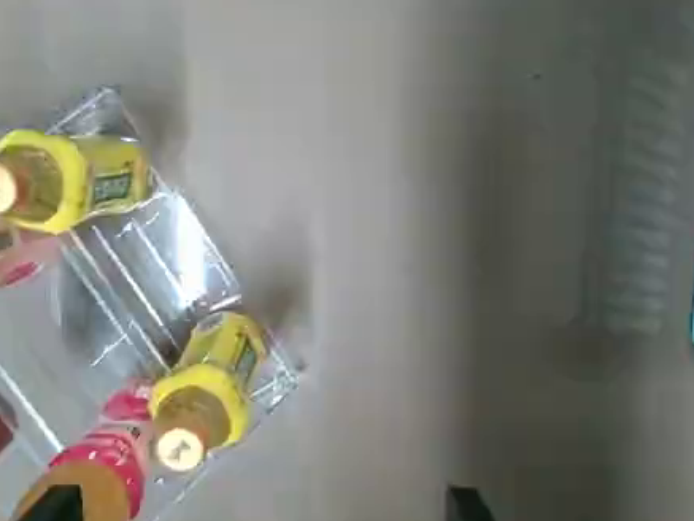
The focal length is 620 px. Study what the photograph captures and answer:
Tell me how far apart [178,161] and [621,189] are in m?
0.394

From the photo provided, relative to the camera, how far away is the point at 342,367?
58.6cm

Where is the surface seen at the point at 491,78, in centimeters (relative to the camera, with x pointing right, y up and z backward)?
(12.3, 15.5, -54.6)

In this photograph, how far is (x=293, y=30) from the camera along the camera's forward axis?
53.4cm

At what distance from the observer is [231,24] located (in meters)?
0.531

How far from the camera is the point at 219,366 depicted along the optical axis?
43.0 centimetres

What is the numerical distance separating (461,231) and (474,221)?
1.4 centimetres

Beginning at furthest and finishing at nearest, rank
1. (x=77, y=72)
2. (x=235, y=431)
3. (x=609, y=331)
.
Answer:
(x=609, y=331) > (x=77, y=72) > (x=235, y=431)

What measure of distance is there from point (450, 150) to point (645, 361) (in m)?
0.273

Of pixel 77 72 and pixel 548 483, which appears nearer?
pixel 77 72

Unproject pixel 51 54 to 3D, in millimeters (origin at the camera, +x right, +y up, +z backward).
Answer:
(-258, 180, -529)

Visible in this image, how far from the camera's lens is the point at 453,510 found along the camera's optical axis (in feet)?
0.426

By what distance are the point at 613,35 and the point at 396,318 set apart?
0.993ft

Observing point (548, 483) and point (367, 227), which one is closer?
point (367, 227)

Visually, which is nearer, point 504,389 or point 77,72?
point 77,72

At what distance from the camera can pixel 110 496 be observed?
1.159ft

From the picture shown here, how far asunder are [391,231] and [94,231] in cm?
27.2

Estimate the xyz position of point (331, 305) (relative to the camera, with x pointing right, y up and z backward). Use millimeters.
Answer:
(-15, -43, -576)

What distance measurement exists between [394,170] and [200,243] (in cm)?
18.7

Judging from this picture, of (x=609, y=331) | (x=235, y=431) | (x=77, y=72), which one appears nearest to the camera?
(x=235, y=431)

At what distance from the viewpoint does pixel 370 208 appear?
56.2cm

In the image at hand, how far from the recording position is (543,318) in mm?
584

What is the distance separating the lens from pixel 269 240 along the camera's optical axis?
1.849 feet
